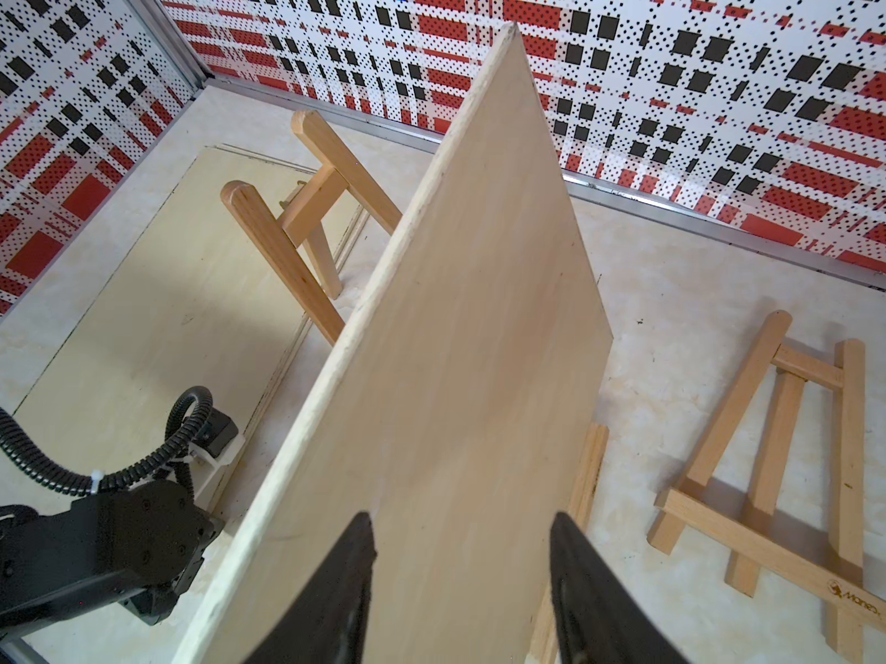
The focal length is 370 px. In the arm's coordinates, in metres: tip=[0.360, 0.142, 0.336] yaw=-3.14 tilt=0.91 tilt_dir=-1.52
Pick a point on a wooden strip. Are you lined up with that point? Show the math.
Wooden strip: pixel (803, 572)
Spot straight below the gripper: (468, 527)
Offset right in the picture: about 0.278 m
Offset up in the picture: about -0.032 m
Picture right, in the arm's axes = (cos(yaw), sin(yaw)) = (cos(-3.14), sin(-3.14)) = (-1.000, -0.002)
Picture up, in the arm's axes = (-sin(yaw), cos(yaw)) = (0.002, -1.000)
Move = offset right * picture right + offset up * picture up = 0.278 * (-1.000, -0.002) + (-0.032) * (0.002, -1.000) = (-0.278, 0.031) m
Target = tip + move = (0.360, 0.142) + (-0.278, 0.031) = (0.082, 0.173) m
Distance to move = sqrt((-0.278)^2 + 0.031^2) = 0.280 m
Lined up (within 0.02 m)? 0.280 >= 0.02, so no
